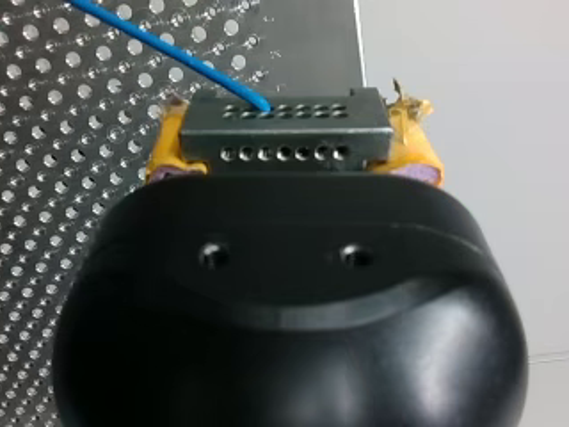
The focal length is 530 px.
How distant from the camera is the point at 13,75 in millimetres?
336

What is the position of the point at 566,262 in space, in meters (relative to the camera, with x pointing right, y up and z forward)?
(0.208, -0.036, 0.403)

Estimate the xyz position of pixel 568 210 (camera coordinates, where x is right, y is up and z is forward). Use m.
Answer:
(0.199, 0.002, 0.383)

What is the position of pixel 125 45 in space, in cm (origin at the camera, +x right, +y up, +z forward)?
(-9.7, 10.3, 32.5)

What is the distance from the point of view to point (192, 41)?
32.4 centimetres

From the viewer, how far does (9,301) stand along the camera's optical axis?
418 mm

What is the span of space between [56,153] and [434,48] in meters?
0.255

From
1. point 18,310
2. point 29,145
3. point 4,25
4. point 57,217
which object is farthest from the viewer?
point 18,310

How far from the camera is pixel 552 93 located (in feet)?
1.133

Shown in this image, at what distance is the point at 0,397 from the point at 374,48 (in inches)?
16.95

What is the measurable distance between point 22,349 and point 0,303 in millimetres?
49

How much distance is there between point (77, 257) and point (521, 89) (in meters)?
0.330

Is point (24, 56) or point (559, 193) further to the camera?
point (559, 193)

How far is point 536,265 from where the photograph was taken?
1.328 feet

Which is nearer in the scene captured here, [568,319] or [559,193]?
[559,193]

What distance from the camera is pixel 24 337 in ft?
1.433

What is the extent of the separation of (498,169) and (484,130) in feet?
0.103

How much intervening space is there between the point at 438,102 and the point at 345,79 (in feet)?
0.207

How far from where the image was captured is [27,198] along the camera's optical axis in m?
0.374

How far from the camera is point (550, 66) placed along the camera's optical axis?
0.338 meters

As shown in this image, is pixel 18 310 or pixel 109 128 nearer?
pixel 109 128

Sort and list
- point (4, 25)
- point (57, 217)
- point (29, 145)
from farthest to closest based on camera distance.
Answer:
point (57, 217)
point (29, 145)
point (4, 25)

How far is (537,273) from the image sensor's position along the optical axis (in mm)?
407
